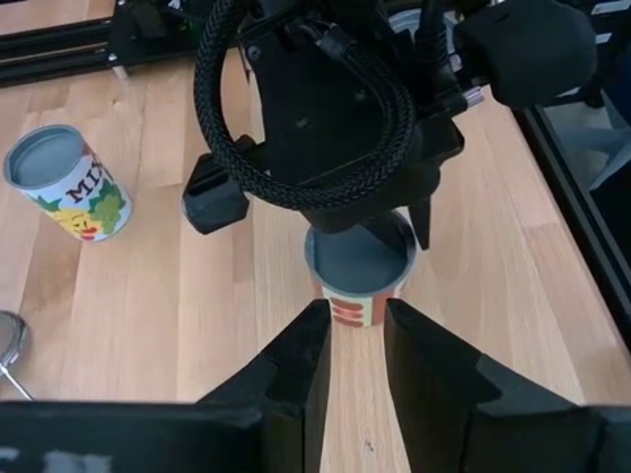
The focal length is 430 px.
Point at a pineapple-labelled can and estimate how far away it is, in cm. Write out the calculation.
Pixel: (55, 171)
Edges: (47, 211), (94, 154)
Size in pixels = √((94 − 47)² + (211 − 154)²) = 74 px
Physical size ≈ 6.0 cm
Distance from the camera = focal length × physical size ÷ size in pixels = 430 × 6.0 ÷ 74 = 34.9 cm
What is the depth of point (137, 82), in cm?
49.3
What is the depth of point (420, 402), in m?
0.08
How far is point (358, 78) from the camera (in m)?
0.14
